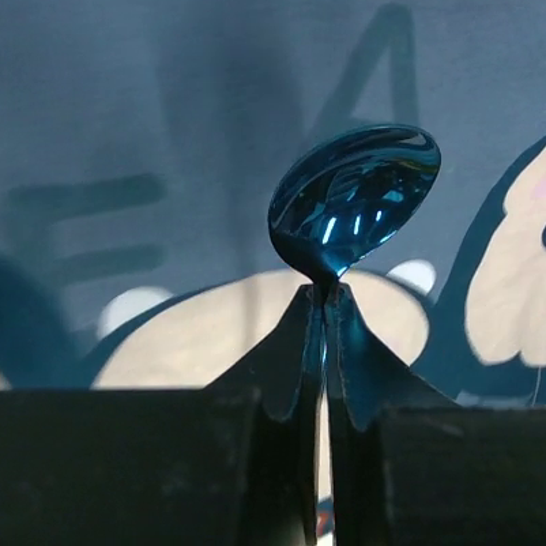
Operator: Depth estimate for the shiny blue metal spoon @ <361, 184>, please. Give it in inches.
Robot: 5.0 inches
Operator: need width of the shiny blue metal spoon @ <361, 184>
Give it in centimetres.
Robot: 2.9 centimetres
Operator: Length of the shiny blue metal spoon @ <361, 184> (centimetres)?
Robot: 4.6 centimetres
